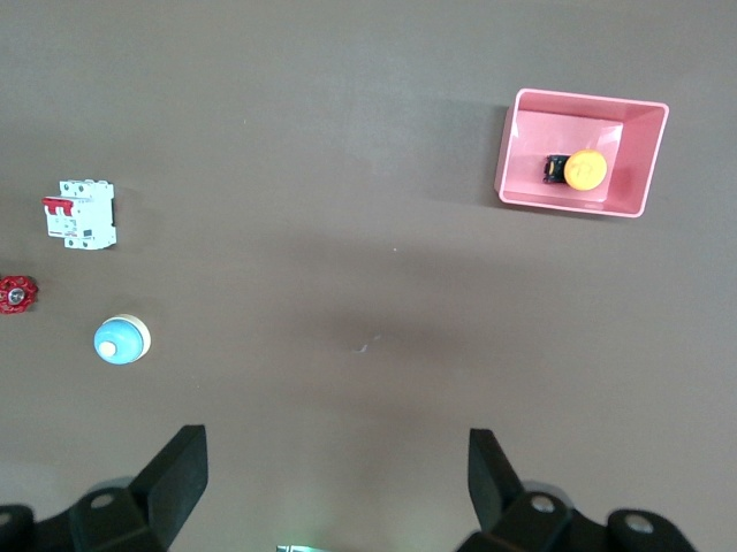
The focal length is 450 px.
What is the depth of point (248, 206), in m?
0.538
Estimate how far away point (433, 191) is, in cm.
51.9
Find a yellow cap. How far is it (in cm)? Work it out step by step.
Position in the image: (584, 171)
Edge pixels: (564, 170), (606, 170)
Apparent span = 606 − 564 = 42 px
True span ≈ 3.9 cm
Depth = focal length × true span / apparent span = 450 × 3.9 / 42 = 41.8 cm
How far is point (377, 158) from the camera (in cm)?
51.4
